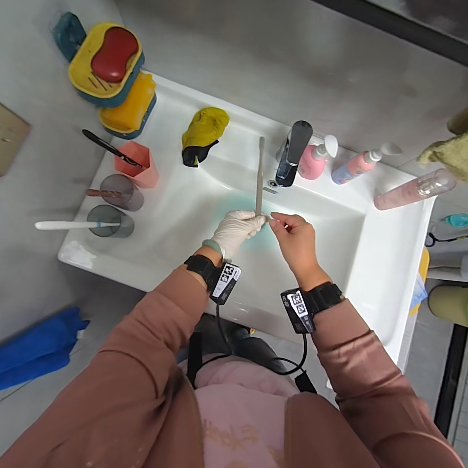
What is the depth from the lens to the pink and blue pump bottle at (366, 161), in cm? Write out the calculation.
Edge pixels: (331, 179), (397, 145)
Real size across the line of sight: about 16.0 cm
Size in pixels = sqrt((397 - 331)^2 + (179 - 145)^2) = 74 px
Focal length: about 230 px
Depth = focal length * real size / size in pixels = 230 * 16.0 / 74 = 49.7 cm
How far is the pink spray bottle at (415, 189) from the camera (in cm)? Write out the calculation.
Edge pixels: (375, 207), (453, 176)
Real size across the line of sight: about 18.2 cm
Size in pixels = sqrt((453 - 375)^2 + (207 - 176)^2) = 84 px
Depth = focal length * real size / size in pixels = 230 * 18.2 / 84 = 49.8 cm
